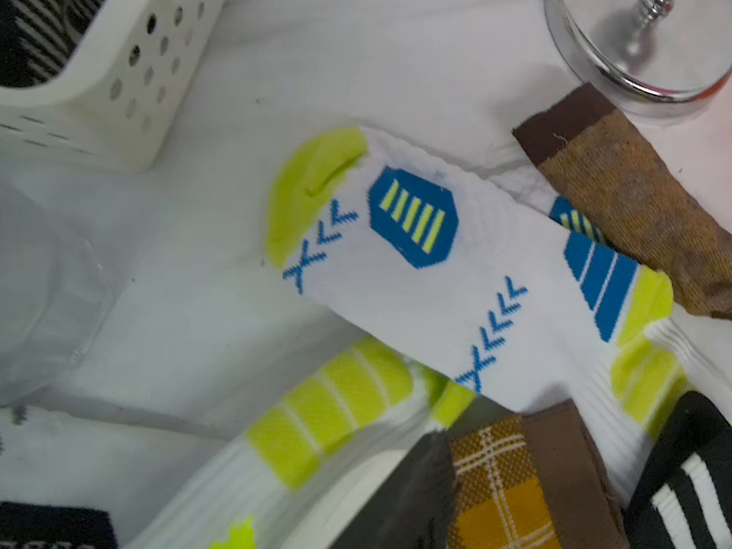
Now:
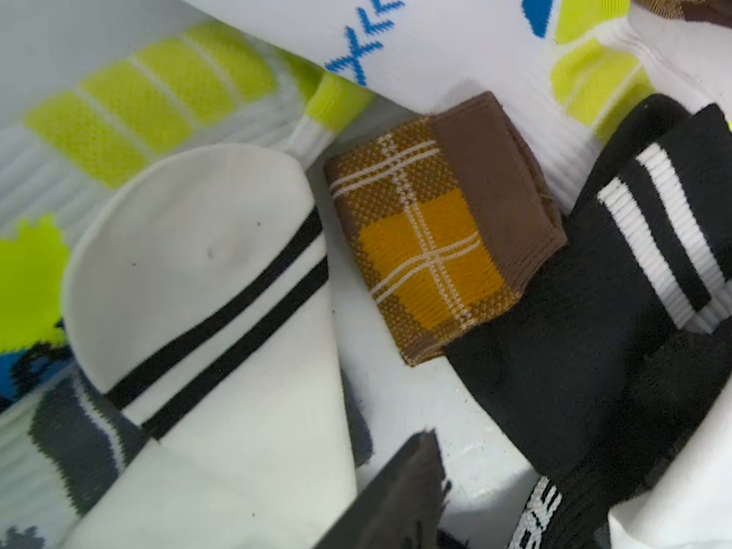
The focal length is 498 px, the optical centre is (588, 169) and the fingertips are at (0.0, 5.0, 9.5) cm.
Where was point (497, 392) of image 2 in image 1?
out of view
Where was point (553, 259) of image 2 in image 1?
out of view
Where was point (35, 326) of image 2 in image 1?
out of view
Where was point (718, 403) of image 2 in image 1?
out of view
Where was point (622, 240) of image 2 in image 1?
[669, 540]
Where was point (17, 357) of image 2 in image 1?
out of view
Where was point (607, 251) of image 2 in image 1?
out of view
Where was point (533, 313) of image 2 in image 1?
out of view
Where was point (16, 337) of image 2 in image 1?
out of view
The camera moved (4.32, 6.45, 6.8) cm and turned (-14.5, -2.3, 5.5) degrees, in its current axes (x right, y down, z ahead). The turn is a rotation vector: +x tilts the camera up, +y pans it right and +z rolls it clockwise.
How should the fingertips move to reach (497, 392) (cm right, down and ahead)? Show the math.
Match in image 1: out of view, so can't triangulate
Estimated depth ≈ 17.7 cm
Right of the camera ≈ -3.2 cm
Down from the camera ≈ 7.4 cm
From the fingertips = (right, down, depth) − fingertips = (-3.2, 7.4, 17.7) − (0.0, 5.0, 9.5) = (-3.2, 2.4, 8.2) cm
Between the fingers? no
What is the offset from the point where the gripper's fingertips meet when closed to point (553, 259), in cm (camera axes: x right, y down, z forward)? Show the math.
Match in image 1: out of view, so can't triangulate
Estimated depth ≈ 16.9 cm
Right of the camera ≈ -1.2 cm
Down from the camera ≈ 2.9 cm
From the fingertips = (right, down, depth) − fingertips = (-1.2, 2.9, 16.9) − (0.0, 5.0, 9.5) = (-1.2, -2.1, 7.4) cm
Between the fingers? no
